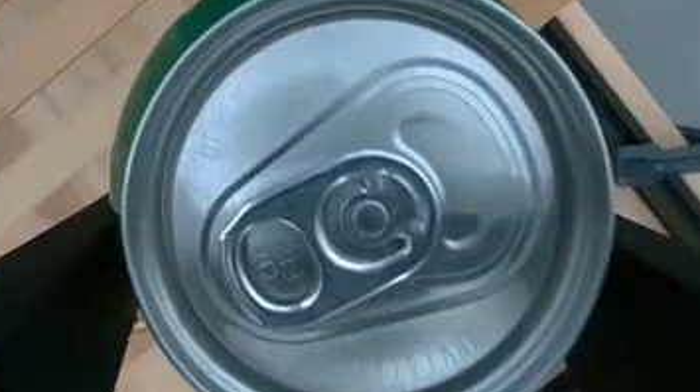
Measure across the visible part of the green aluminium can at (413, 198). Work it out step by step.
Actual size ≈ 6.3 cm
Edges: (113, 198), (610, 198)
Apparent size = 610 - 113 = 497 px
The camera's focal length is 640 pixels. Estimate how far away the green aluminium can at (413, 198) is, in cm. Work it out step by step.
Distance = focal length * actual size / apparent size = 640 * 6.3 / 497 = 8.1 cm
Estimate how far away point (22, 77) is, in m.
0.192
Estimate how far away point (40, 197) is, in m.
0.195
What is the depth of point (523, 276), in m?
0.082
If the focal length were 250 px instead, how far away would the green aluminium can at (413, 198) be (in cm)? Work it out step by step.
Distance = focal length * actual size / apparent size = 250 * 6.3 / 497 = 3.2 cm
